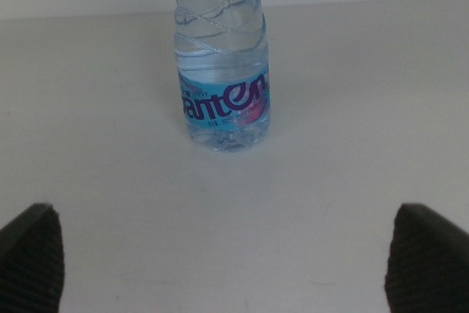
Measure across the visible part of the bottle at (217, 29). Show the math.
Actual size ≈ 6.0 cm
Edges: (174, 33), (265, 26)
Apparent size = sqrt((265 - 174)^2 + (33 - 26)^2) = 91 px
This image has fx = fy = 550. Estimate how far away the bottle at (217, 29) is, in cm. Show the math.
Depth = focal length * actual size / apparent size = 550 * 6.0 / 91 = 36.3 cm
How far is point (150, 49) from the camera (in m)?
0.576
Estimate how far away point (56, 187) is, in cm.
39.7
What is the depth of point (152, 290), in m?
0.311
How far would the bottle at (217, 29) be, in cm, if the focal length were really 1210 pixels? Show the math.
Depth = focal length * actual size / apparent size = 1210 * 6.0 / 91 = 79.8 cm
